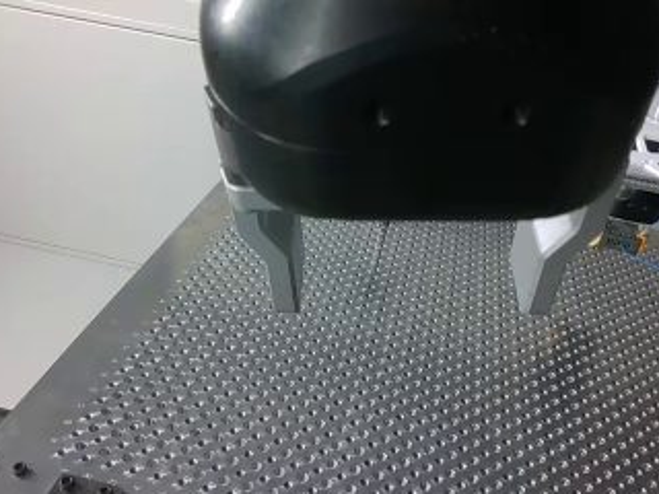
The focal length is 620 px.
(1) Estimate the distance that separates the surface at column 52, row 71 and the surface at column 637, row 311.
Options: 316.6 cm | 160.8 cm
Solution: 160.8 cm
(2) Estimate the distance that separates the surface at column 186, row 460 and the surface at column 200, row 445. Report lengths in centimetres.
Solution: 1.8 cm
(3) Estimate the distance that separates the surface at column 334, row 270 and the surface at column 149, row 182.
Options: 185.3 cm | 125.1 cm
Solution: 125.1 cm
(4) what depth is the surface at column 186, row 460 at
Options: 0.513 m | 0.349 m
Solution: 0.513 m
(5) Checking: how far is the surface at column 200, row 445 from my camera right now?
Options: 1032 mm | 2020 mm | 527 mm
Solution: 527 mm
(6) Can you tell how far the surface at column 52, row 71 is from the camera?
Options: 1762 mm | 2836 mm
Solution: 1762 mm
